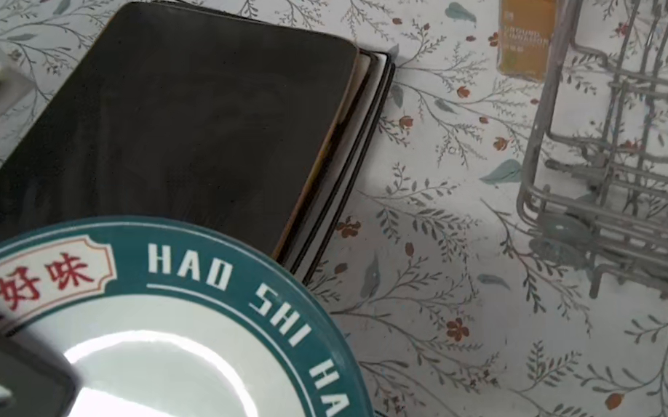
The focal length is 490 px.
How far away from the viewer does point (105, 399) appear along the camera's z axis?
0.203 metres

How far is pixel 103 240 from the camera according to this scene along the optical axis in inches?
7.65

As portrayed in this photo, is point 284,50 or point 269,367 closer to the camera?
point 269,367

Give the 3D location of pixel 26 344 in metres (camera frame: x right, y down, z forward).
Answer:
(-0.104, 0.044, 0.201)

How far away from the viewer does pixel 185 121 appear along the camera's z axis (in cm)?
37.0

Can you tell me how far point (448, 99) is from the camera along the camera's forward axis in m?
0.387

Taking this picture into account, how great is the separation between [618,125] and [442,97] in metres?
0.139

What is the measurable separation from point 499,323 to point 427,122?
0.523 ft

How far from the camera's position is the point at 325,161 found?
1.101 feet

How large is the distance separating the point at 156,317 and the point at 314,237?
0.142m

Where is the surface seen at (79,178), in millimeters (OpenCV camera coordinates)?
(-161, -20, 369)

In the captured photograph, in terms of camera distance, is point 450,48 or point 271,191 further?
point 450,48

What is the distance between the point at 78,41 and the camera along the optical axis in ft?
1.691

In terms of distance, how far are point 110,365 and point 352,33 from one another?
1.075ft

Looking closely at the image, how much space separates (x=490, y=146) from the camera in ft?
1.179

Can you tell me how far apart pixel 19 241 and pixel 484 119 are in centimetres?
29.3

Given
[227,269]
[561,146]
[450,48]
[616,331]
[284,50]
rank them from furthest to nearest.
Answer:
[450,48] → [284,50] → [561,146] → [616,331] → [227,269]

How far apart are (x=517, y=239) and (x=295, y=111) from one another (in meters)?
0.174

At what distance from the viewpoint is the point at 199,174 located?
1.138 ft

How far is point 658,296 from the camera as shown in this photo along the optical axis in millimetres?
283

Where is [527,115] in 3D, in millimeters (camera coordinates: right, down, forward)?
(152, -69, 362)

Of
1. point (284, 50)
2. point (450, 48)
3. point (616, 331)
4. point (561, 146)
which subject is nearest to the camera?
point (616, 331)

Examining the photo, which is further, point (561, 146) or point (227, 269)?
point (561, 146)
